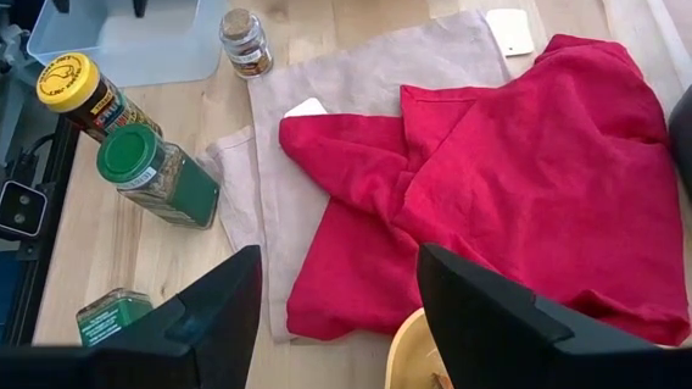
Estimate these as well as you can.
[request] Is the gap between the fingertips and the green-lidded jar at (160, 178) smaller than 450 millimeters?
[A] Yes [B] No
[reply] A
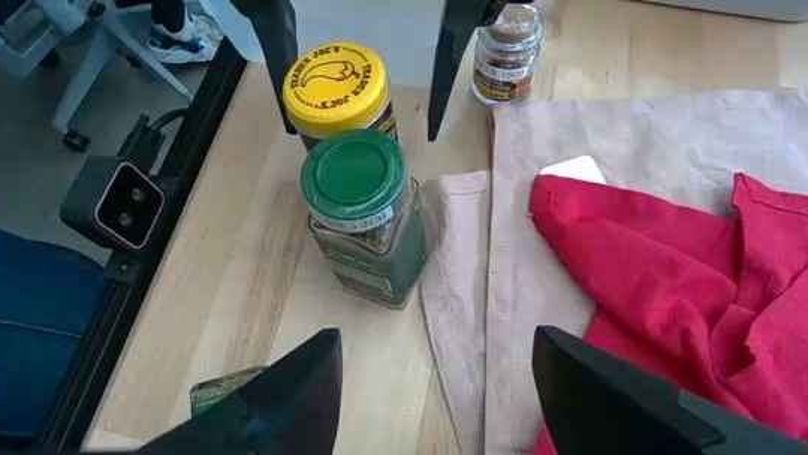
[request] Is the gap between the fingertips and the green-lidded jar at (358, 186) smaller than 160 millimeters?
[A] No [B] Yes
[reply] B
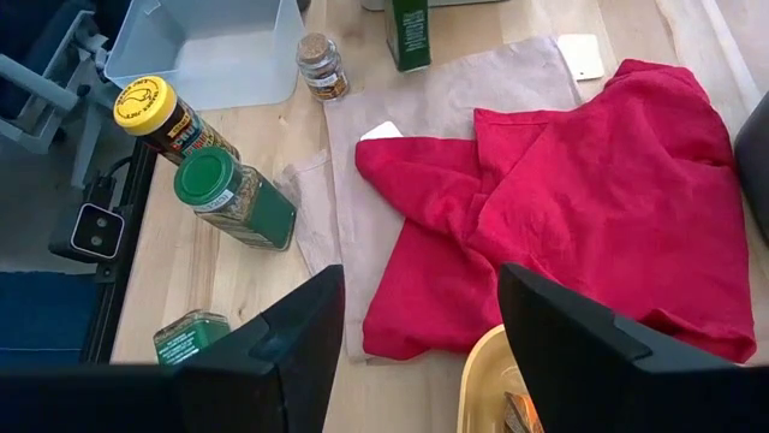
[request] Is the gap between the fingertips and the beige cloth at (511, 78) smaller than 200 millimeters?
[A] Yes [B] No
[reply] B
